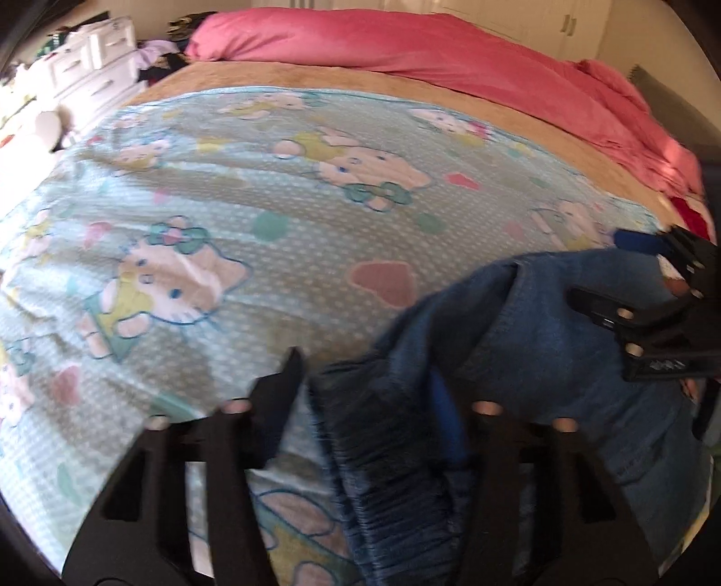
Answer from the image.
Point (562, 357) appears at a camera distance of 0.117 m.
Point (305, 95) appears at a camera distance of 0.287 m.
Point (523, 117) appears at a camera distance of 0.391 m.
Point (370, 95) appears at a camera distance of 0.290 m.
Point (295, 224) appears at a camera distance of 0.163 m.
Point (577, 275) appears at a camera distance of 0.160 m.
